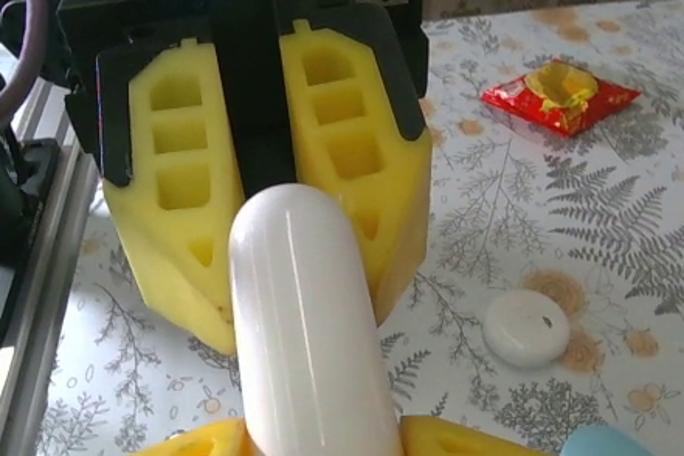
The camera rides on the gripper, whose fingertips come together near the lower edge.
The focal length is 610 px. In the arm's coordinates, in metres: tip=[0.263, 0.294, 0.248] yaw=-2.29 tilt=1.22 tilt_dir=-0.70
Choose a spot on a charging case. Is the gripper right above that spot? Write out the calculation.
Charging case: pixel (307, 388)
Where the gripper would land: (327, 447)
Error right in the picture ≈ -0.003 m
Error up in the picture ≈ 0.000 m
Picture right, in the arm's axes = (cos(yaw), sin(yaw)) = (cos(-2.29), sin(-2.29)) = (-0.659, -0.752)
Picture up, in the arm's axes = (-sin(yaw), cos(yaw)) = (0.752, -0.659)
Move = error right · picture right + error up · picture up = -0.003 · (-0.659, -0.752) + 0.000 · (0.752, -0.659) = (0.002, 0.002) m
New position = tip + move = (0.263, 0.294) + (0.002, 0.002) = (0.265, 0.296) m
Length of the move = √(0.002² + 0.002²) = 0.003 m
Lined up (within 0.02 m)? 0.003 < 0.02, so yes
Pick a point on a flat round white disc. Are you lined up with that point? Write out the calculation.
Flat round white disc: pixel (526, 328)
Where the gripper would land: (327, 447)
Error right in the picture ≈ 0.110 m
Error up in the picture ≈ 0.159 m
Picture right, in the arm's axes = (cos(yaw), sin(yaw)) = (cos(-2.29), sin(-2.29)) = (-0.659, -0.752)
Picture up, in the arm's axes = (-sin(yaw), cos(yaw)) = (0.752, -0.659)
Move = error right · picture right + error up · picture up = 0.110 · (-0.659, -0.752) + 0.159 · (0.752, -0.659) = (0.047, -0.188) m
New position = tip + move = (0.263, 0.294) + (0.047, -0.188) = (0.310, 0.106) m
Length of the move = √(0.047² + (-0.188)²) = 0.194 m
Lined up (within 0.02 m)? 0.194 ≥ 0.02, so no
